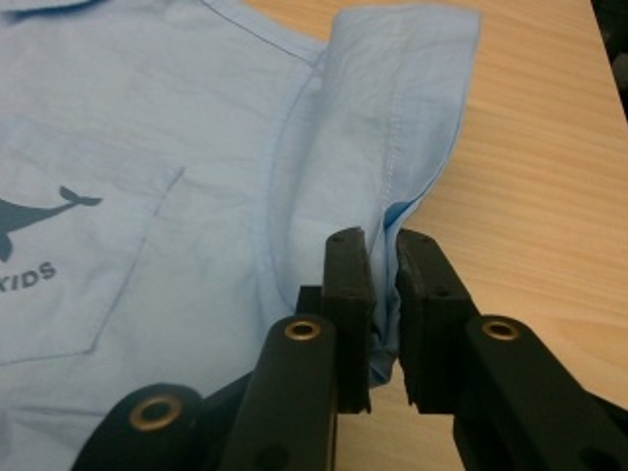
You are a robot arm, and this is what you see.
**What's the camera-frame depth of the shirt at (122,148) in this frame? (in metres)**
0.176 m

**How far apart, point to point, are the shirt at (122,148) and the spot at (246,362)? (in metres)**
0.102 m

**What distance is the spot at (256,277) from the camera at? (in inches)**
5.7 in

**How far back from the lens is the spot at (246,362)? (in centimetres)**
13.4 cm

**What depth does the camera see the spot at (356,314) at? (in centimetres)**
7.5 cm

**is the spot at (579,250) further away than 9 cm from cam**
Yes

